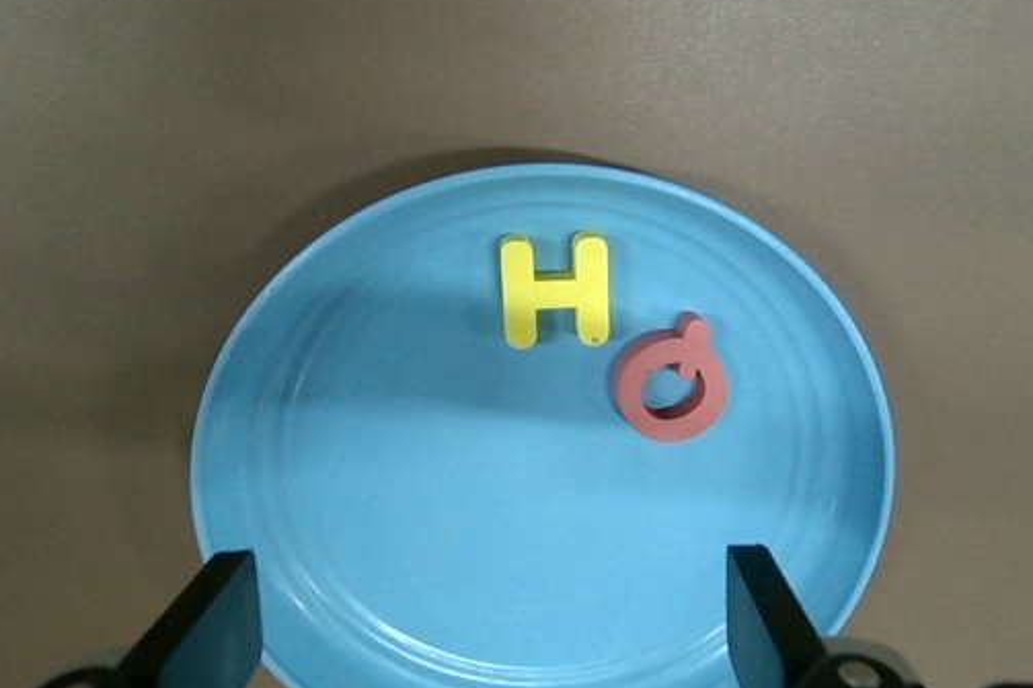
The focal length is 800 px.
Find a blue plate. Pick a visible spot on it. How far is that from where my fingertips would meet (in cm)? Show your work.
Where the fingertips would meet: at (494, 557), depth: about 16.4 cm
Blue plate: at (397, 450), depth: about 23.7 cm
Forward = object depth - fingertip depth = 23.7 - 16.4 = 7.3 cm
Right of the fingertips: about -3.4 cm
Down from the fingertips: about -0.5 cm
Straight-line distance = sqrt(forward^2 + right^2 + down^2) = sqrt(7.3^2 + (-3.4)^2 + (-0.5)^2) = 8.1 cm
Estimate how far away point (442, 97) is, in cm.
21.4
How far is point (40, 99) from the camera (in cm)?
21.0
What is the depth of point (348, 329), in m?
0.23
